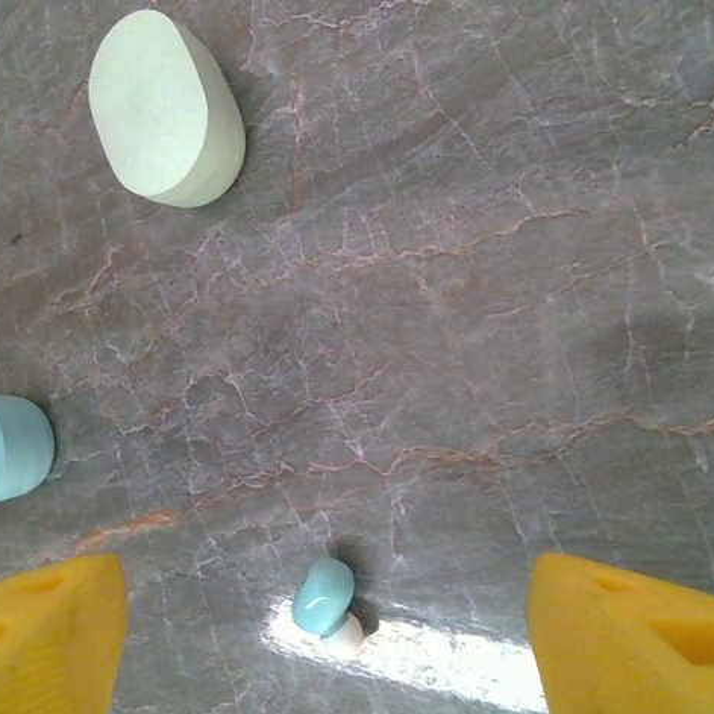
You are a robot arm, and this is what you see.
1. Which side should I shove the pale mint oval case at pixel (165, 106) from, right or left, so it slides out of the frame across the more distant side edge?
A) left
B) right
A)
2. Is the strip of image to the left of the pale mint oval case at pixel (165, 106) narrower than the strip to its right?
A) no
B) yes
B)
